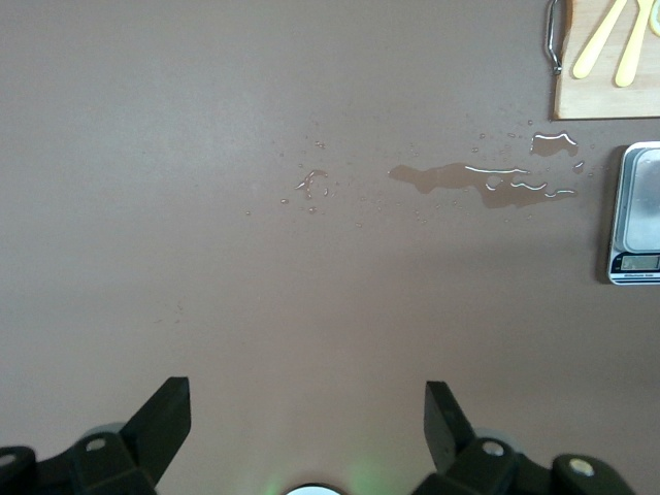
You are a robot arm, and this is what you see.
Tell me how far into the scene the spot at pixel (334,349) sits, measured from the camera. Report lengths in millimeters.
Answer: Depth: 644 millimeters.
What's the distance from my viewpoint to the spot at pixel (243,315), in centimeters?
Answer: Estimated at 63.4 centimeters.
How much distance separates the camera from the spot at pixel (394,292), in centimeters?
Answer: 61.9 centimeters from the camera.
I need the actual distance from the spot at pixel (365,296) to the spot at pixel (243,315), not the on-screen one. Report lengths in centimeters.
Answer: It's about 19.5 centimeters.
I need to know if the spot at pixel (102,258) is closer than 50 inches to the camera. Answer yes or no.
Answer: yes
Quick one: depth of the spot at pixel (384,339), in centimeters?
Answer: Depth: 63.8 centimeters.
